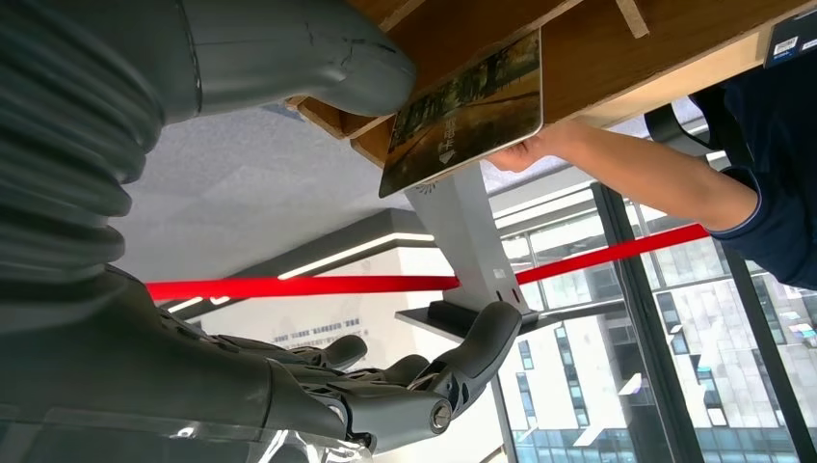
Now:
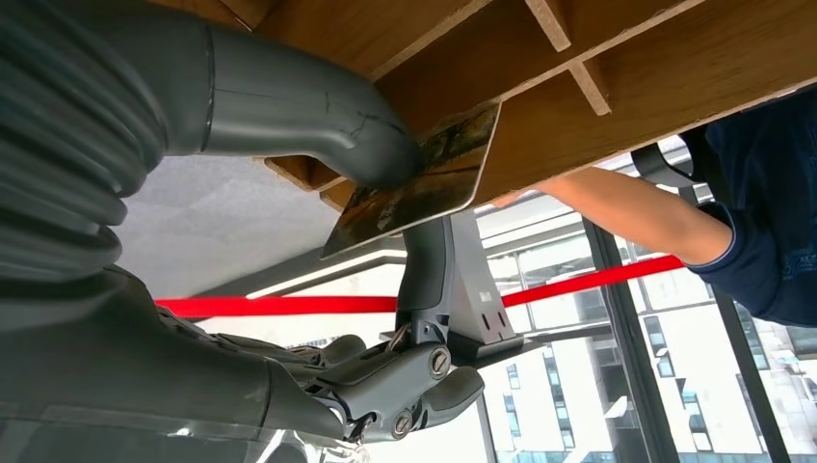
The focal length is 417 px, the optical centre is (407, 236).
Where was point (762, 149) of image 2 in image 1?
[784, 112]
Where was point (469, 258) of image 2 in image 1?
[482, 236]
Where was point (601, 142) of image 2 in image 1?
[638, 66]
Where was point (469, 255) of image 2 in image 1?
[482, 233]
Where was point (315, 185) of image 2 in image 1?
[347, 132]
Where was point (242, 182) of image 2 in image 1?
[252, 169]
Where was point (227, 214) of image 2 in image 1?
[239, 202]
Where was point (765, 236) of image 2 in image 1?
[787, 200]
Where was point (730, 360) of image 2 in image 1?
[747, 335]
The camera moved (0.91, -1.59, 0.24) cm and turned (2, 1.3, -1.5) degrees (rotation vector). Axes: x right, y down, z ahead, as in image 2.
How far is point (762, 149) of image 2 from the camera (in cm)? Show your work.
Same point in image 1: (784, 112)
Lens distortion: small
Corrected for the turn = (784, 112) rotated by (-2, -1.3, 1.5) degrees = (767, 139)
Parallax in y = 139 − 149 = -10 px
Pixels from centre = 139 − 236 = -97 px
Depth = (focal length × move down − pixels from centre × move ahead) ÷ parallax = (417 × (-1.59) − (-97) × 0.24) ÷ (-10) = (-663.03 − (-23.28)) ÷ (-10) = -639.75 ÷ (-10) = 64.0 cm
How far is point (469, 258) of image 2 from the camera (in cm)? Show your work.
Same point in image 1: (482, 236)
Lens distortion: small
Corrected for the turn = (482, 236) rotated by (-2, -1.3, 1.5) degrees = (472, 252)
Parallax in y = 252 − 258 = -6 px, too small to triangulate
Depth by eye ≈ 123.1 cm
